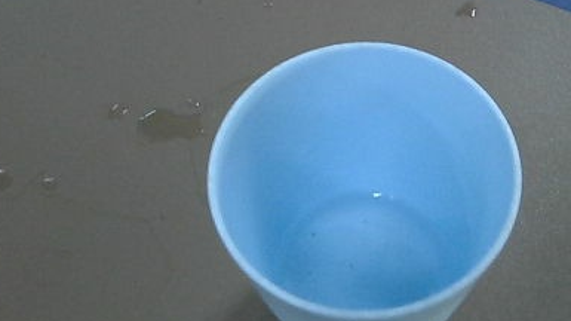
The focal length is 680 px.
### is the blue cup at pixel (365, 168) thinner than 0.1 m across
Yes.

